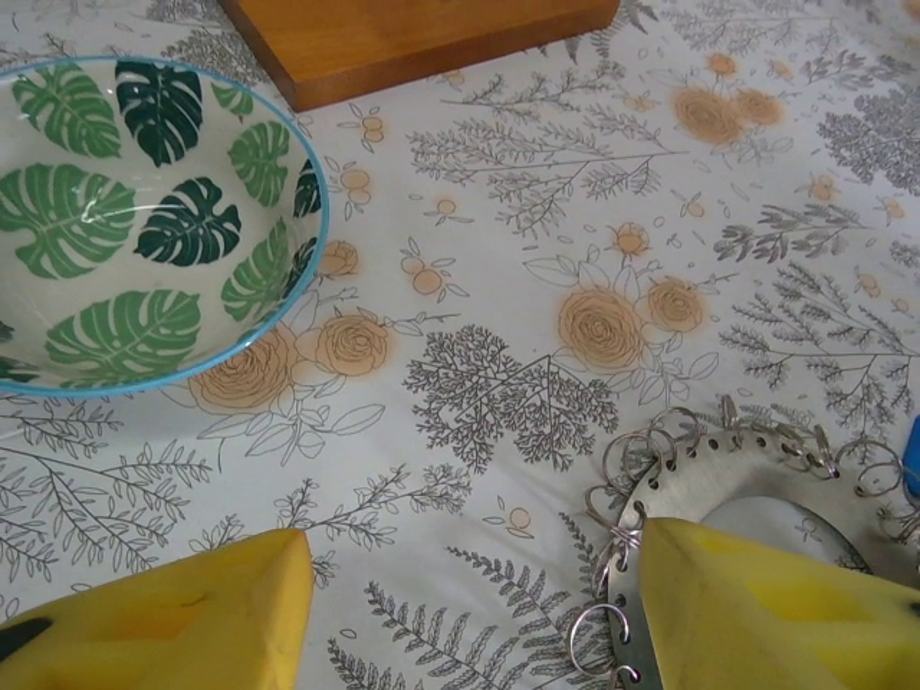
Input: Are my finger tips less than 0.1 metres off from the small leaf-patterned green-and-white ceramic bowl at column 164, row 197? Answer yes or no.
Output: No
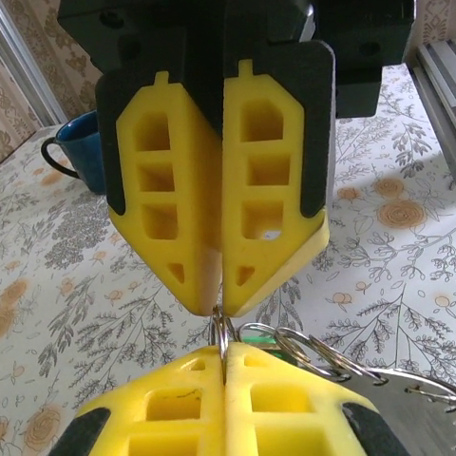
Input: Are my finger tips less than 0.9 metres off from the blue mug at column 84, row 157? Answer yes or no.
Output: Yes
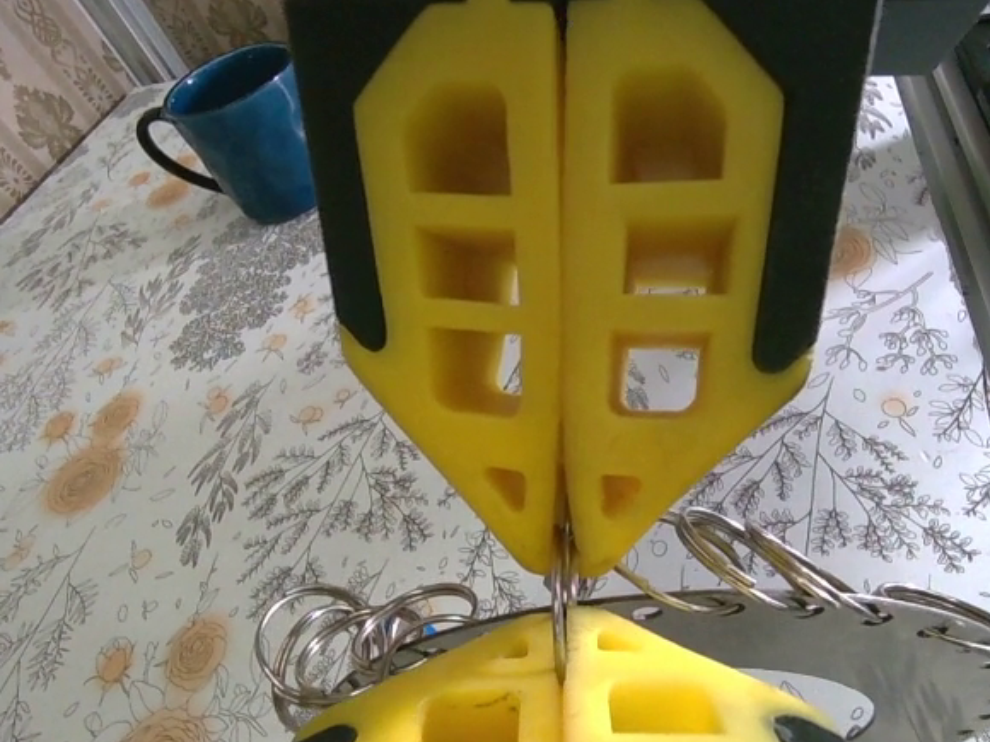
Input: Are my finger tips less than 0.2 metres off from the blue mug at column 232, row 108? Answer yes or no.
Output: No
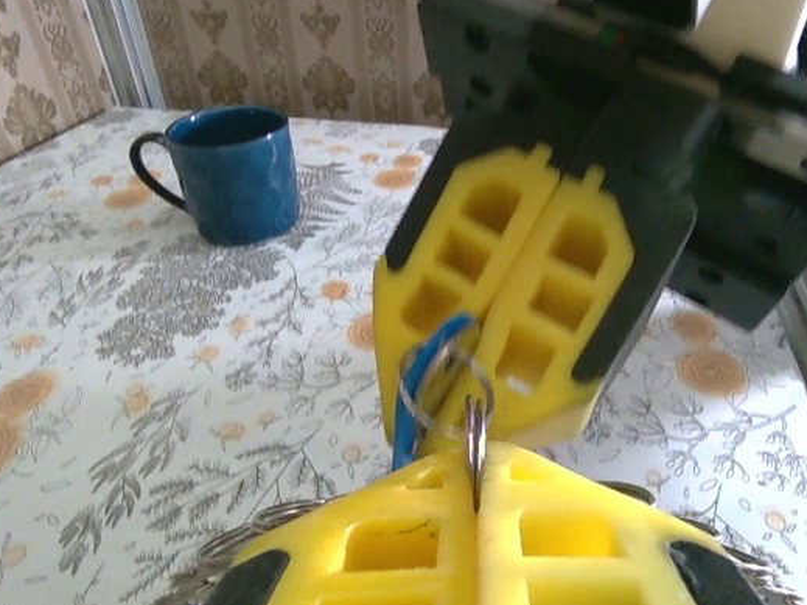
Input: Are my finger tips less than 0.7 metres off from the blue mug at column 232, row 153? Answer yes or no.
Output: Yes
